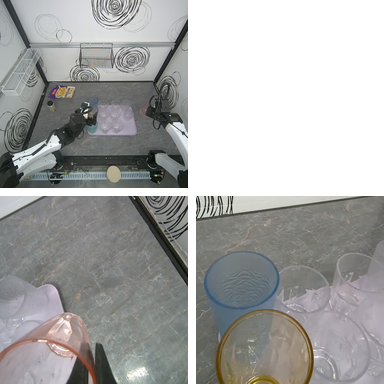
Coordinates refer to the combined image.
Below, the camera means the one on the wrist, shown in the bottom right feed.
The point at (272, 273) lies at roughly 25.4 cm from the camera.
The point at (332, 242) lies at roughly 52.9 cm from the camera.
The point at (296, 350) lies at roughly 22.0 cm from the camera.
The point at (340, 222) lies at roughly 58.9 cm from the camera.
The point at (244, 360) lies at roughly 24.5 cm from the camera.
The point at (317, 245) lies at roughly 51.6 cm from the camera.
